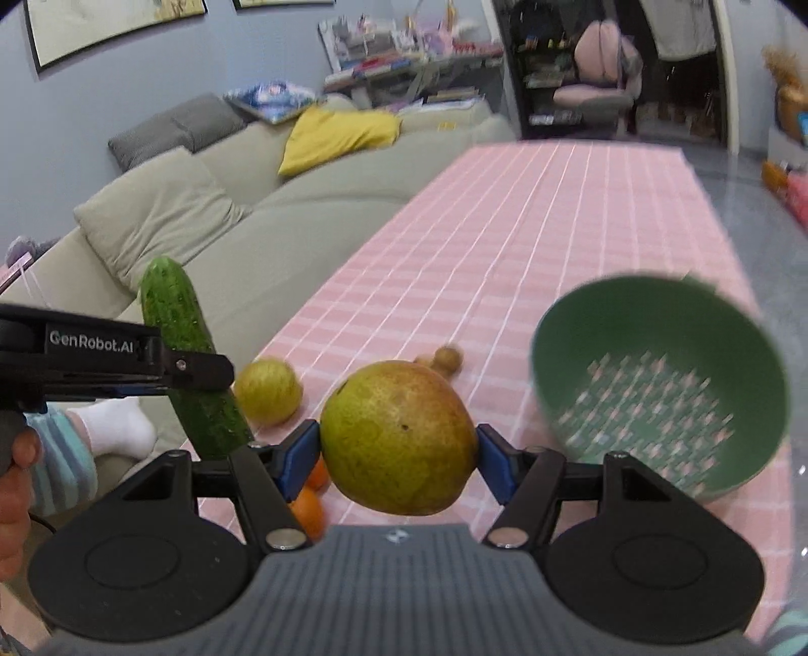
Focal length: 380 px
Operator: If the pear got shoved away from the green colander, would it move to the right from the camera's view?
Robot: no
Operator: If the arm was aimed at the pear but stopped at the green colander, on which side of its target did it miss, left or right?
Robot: right
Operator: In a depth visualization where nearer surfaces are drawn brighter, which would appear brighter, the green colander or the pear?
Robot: the pear
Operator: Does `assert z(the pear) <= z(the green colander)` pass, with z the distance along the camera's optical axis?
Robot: yes
